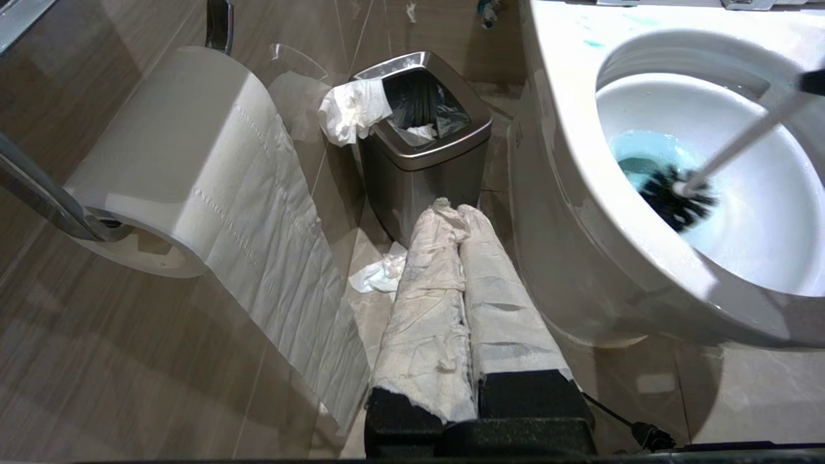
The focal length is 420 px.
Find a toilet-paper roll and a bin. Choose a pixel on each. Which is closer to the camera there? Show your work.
Toilet-paper roll: at (190, 168), depth ≈ 20.4 cm
Bin: at (419, 169), depth ≈ 64.6 cm
Depths: 20.4 < 64.6
Closer: toilet-paper roll
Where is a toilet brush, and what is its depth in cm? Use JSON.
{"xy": [666, 185], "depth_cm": 64.8}
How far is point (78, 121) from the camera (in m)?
0.242
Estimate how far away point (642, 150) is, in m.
0.667
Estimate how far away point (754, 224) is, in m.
0.546
